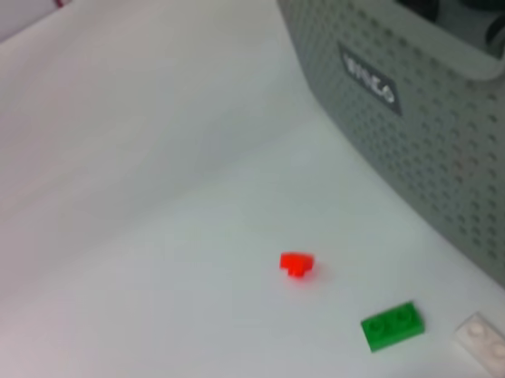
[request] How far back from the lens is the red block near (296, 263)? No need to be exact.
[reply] 34 cm
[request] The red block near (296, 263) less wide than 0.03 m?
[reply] yep
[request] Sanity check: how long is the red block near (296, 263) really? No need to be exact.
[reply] 2 cm
